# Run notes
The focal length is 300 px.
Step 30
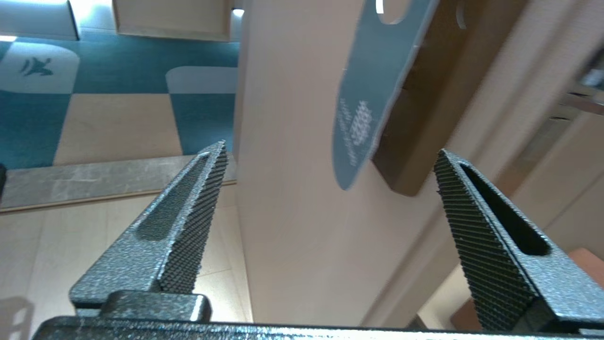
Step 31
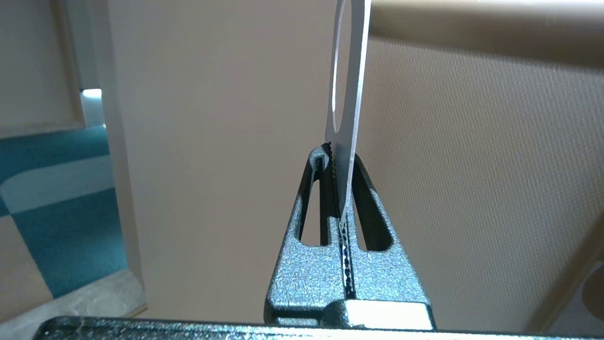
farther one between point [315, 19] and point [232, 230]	point [232, 230]
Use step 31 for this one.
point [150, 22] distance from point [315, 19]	34.8 centimetres
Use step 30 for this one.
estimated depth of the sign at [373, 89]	18.9 centimetres
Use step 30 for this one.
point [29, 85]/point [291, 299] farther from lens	point [29, 85]
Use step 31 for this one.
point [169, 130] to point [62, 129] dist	261.5 centimetres
